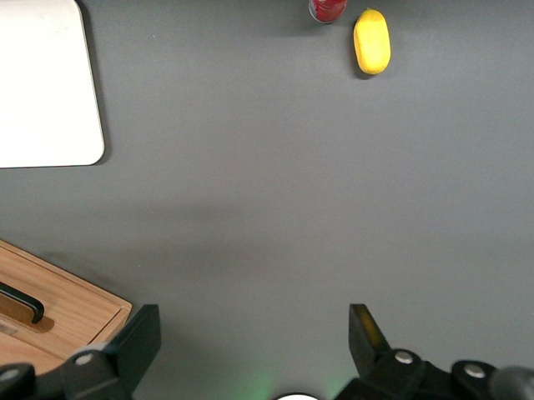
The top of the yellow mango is 5 centimeters above the tabletop.
